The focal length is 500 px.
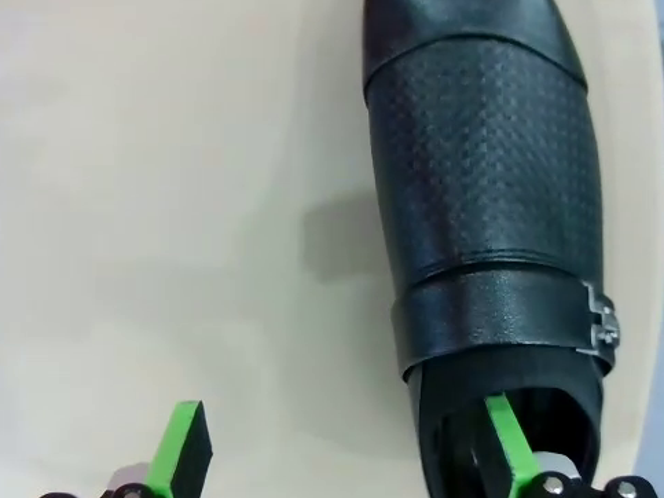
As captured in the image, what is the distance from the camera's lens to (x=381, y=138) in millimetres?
172

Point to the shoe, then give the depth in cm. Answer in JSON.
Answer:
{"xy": [485, 174], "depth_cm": 15.1}

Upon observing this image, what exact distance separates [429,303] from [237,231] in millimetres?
113

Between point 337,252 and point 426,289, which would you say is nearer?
point 426,289

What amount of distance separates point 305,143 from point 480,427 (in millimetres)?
136

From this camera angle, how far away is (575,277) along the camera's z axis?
0.486ft

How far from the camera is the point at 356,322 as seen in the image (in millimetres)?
238

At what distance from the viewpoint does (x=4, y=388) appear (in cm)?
30.2

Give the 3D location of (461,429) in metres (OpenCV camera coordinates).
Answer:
(0.041, 0.057, 0.147)

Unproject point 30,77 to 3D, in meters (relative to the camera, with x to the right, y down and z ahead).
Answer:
(-0.159, -0.092, 0.220)

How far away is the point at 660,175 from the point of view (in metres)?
0.19

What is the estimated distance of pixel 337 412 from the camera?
0.846ft

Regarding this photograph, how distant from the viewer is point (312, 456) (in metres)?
0.27

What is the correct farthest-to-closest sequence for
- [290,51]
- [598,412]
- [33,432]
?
[33,432], [290,51], [598,412]

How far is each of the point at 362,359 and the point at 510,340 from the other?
4.65 inches

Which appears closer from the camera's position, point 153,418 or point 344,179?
point 344,179

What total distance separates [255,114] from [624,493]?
19.4 centimetres

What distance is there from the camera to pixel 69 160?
0.23 metres
